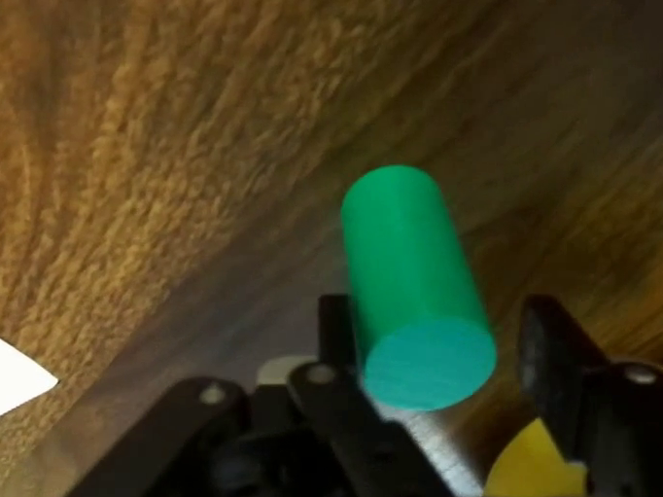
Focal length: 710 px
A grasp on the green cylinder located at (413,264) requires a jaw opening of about 2.6 cm.
